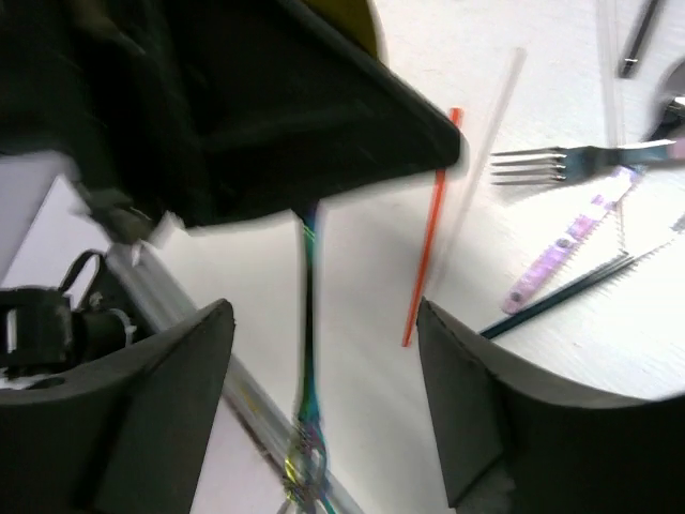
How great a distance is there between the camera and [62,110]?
9.1 cm

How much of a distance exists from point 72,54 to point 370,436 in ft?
1.015

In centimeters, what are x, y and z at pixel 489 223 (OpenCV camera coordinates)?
(10.7, -2.9, 30.4)

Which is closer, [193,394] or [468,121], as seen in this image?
[193,394]

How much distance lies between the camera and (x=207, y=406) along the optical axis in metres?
0.122

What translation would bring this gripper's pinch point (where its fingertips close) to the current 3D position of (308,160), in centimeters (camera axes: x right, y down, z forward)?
(-0.4, -4.7, -2.7)

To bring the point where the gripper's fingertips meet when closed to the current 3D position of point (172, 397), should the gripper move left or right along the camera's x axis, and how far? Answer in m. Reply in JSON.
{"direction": "left", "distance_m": 0.033}

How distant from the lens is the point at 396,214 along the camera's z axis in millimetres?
341

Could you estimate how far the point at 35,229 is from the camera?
2.057 ft

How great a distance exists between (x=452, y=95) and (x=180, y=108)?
28.1 cm

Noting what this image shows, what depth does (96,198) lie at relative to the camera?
10.2cm

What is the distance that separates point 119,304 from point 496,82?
467mm

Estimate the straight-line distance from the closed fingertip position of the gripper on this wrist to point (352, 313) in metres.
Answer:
0.202

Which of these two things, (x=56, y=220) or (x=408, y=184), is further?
(x=56, y=220)

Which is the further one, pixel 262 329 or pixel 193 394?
pixel 262 329

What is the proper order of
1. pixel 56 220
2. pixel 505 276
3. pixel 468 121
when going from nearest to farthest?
pixel 505 276, pixel 468 121, pixel 56 220

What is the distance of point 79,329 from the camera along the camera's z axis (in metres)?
0.412

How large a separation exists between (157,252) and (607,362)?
450 mm

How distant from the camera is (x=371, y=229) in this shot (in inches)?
13.81

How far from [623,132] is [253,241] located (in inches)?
12.36

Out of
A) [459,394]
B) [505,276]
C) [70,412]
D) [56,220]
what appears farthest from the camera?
[56,220]

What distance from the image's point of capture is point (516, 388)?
0.074 m

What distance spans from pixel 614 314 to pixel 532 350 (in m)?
0.054

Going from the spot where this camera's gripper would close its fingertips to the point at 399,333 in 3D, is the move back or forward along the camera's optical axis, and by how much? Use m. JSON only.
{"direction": "forward", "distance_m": 0.177}

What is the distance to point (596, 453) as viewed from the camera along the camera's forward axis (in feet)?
0.168

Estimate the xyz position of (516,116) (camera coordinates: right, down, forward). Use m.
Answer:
(0.127, -0.108, 0.305)

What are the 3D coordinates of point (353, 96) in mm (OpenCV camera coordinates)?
(3, -46, 117)
